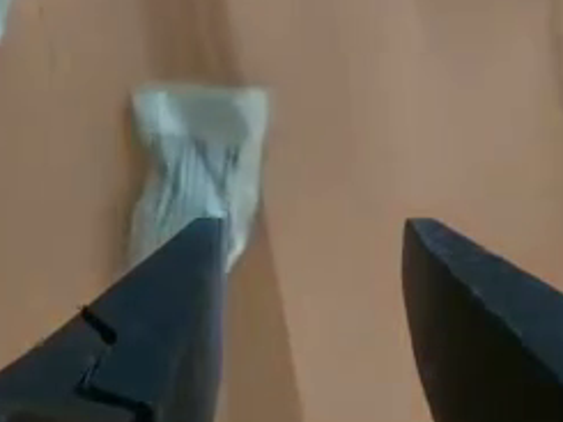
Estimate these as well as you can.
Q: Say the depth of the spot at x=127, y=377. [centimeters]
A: 6.4
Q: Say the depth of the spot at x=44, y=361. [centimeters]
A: 6.6
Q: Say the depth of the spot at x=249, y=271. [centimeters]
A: 16.9
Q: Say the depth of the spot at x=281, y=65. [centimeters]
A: 16.3
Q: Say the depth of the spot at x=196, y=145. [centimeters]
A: 15.9
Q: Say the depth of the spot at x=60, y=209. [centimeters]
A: 15.5
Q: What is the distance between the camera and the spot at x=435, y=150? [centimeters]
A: 17.7
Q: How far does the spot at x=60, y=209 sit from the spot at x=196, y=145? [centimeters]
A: 3.1
